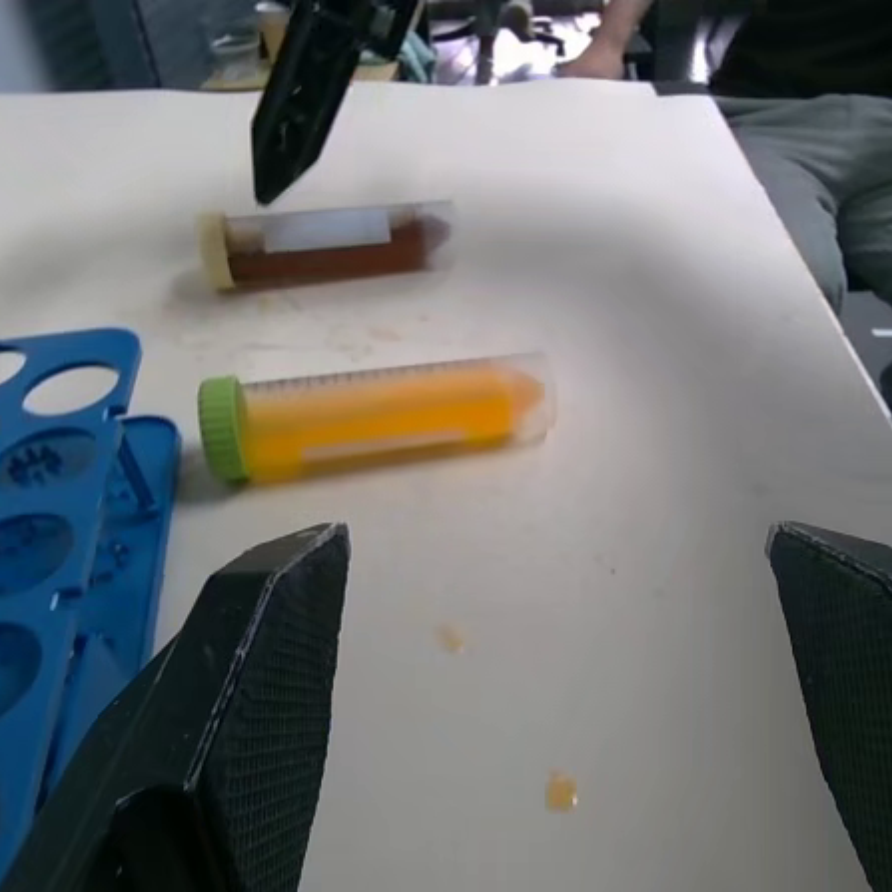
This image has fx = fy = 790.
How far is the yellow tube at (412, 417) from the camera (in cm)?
27.2
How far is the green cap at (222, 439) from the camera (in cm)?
25.6
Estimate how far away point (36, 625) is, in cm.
16.5
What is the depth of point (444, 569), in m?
0.230
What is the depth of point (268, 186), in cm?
34.9
